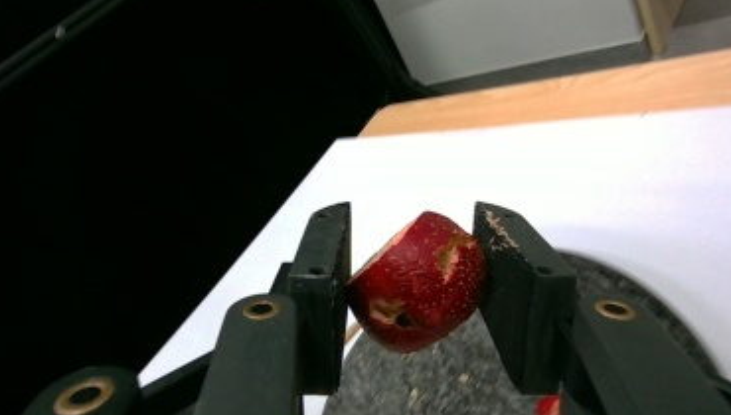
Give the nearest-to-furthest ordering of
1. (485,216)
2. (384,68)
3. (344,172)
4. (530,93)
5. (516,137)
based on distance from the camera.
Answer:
(485,216)
(516,137)
(530,93)
(344,172)
(384,68)

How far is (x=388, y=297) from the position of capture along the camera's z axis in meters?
0.09

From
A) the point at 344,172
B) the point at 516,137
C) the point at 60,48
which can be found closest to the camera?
the point at 516,137

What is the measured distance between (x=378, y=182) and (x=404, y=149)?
0.172ft

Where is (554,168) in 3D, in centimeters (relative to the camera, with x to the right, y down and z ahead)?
(14.6, -3.0, 32.7)

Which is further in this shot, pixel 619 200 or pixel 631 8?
pixel 631 8

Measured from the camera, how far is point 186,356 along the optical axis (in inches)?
18.36

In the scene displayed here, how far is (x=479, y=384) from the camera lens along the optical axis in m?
0.24

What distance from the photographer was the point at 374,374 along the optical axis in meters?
0.28

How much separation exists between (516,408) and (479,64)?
55.18 inches

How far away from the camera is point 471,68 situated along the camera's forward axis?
4.829ft

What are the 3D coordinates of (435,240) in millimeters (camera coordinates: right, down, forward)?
(14, 7, 88)

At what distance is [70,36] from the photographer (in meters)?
0.82

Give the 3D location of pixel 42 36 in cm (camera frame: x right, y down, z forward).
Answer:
(-59.6, -31.6, 79.7)

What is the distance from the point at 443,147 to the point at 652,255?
23.9 cm

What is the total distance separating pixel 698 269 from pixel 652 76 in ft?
0.64

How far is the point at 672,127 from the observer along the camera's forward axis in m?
0.28

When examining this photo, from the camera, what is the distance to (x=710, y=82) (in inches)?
11.85

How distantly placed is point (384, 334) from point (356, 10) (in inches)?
41.28

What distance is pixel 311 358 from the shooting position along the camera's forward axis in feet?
0.24

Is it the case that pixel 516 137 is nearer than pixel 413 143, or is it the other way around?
pixel 516 137

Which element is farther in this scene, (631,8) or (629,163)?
(631,8)

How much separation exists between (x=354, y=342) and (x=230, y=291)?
0.26 m
